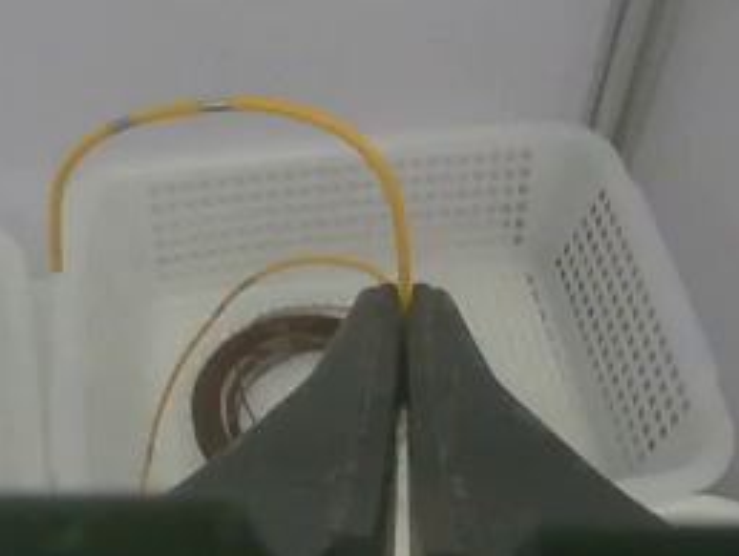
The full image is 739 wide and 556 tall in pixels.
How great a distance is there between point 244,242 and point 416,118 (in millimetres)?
142

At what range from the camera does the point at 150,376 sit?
2.371 feet

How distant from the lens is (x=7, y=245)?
662 millimetres

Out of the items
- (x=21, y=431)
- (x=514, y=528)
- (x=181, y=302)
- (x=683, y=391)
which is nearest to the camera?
(x=514, y=528)

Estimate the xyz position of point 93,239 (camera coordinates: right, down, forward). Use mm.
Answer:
(-168, -26, 688)

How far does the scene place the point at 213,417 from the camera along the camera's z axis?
0.703 metres

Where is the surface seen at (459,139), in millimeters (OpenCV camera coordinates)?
(61, -96, 751)

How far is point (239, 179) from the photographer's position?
72.1 cm

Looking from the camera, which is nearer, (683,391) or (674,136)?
(683,391)

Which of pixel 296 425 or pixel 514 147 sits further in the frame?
pixel 514 147

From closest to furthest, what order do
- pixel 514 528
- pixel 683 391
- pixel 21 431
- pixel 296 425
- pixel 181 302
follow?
1. pixel 514 528
2. pixel 296 425
3. pixel 21 431
4. pixel 683 391
5. pixel 181 302

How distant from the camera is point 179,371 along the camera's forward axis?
72.7cm

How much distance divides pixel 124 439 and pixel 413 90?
0.282 meters

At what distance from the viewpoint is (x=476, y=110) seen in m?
0.753

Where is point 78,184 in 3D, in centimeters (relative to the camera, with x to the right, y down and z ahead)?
(-17.9, -6.0, 69.5)

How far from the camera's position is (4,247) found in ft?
2.170

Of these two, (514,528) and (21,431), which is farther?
(21,431)

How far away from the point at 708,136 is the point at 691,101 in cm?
3.0

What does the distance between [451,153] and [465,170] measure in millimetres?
21

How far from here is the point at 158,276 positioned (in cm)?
75.2

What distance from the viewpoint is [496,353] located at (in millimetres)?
783

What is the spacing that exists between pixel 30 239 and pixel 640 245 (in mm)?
393

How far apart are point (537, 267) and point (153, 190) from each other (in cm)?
28.9
